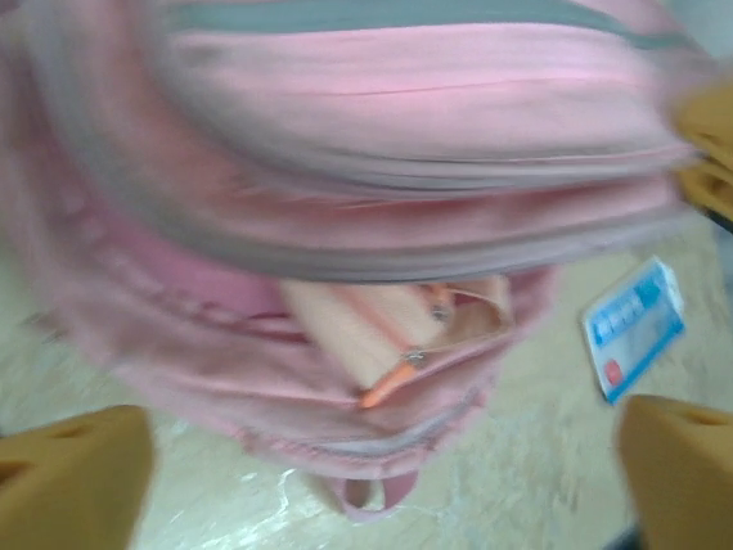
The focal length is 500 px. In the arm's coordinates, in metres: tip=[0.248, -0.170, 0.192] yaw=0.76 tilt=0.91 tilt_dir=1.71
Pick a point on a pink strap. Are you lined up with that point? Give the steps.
Pink strap: at (396, 492)
Spot straight below the gripper: (149, 385)
Gap right in the image ≈ 0.145 m
Gap up in the image ≈ -0.064 m
Image right, in the arm's axes = (cos(yaw), sin(yaw)) = (cos(0.76), sin(0.76)) = (0.725, 0.689)
Image up, in the arm's axes = (-sin(yaw), cos(yaw)) = (-0.689, 0.725)
Move = gap right * image right + gap up * image up = 0.145 * (0.725, 0.689) + (-0.064) * (-0.689, 0.725) = (0.149, 0.054) m
Goal = tip + move = (0.248, -0.170) + (0.149, 0.054) = (0.397, -0.116) m
Length of the move = sqrt(0.149^2 + 0.054^2) = 0.158 m
Lined up (within 0.02 m)? 0.158 >= 0.02, so no
